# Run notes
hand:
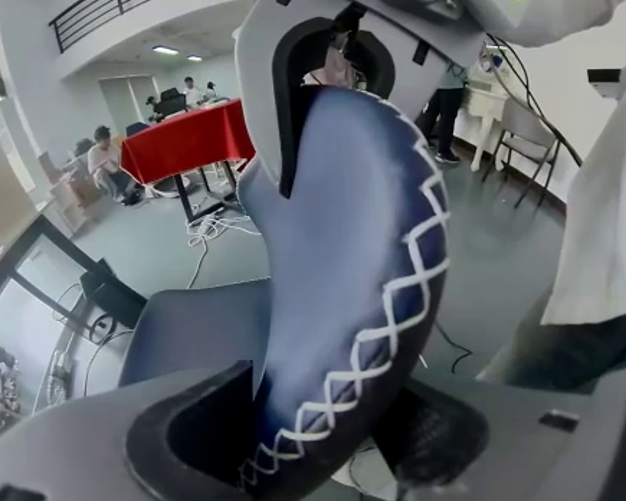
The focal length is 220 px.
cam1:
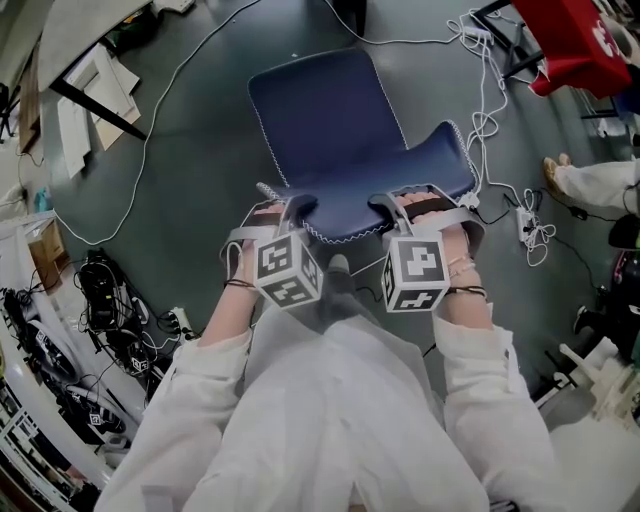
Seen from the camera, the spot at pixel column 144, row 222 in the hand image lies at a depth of 1.73 meters.
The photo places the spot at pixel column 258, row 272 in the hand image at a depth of 1.15 meters.
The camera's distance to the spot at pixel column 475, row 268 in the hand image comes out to 1.06 meters.
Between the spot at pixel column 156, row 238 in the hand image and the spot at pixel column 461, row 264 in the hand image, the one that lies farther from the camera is the spot at pixel column 156, row 238 in the hand image.
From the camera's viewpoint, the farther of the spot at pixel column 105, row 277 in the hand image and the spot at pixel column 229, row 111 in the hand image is the spot at pixel column 229, row 111 in the hand image.
